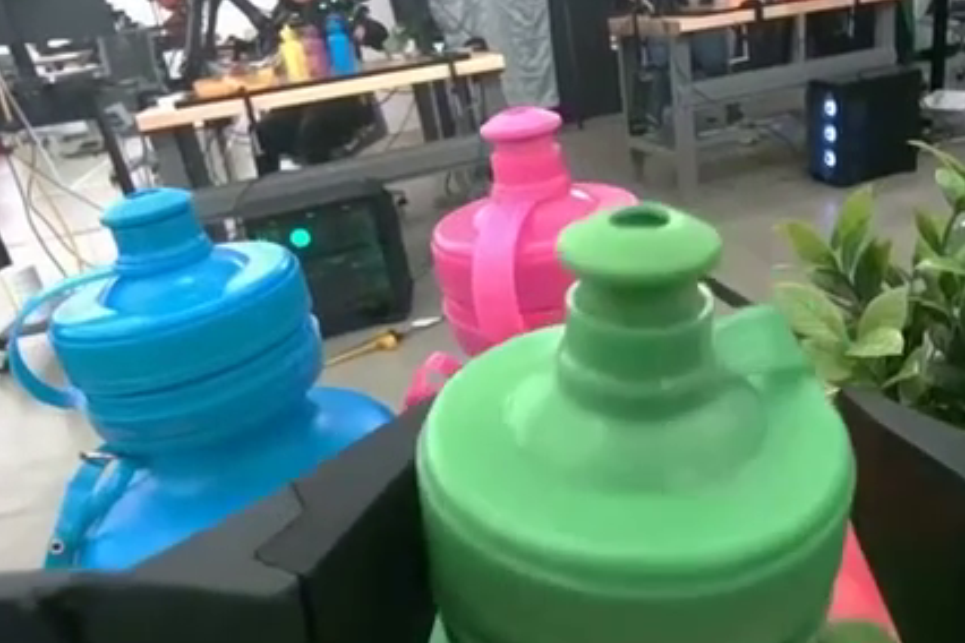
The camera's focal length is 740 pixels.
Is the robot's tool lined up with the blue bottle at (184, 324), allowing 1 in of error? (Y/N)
N
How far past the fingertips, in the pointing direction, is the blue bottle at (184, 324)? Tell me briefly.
Roughly 1.1 in.
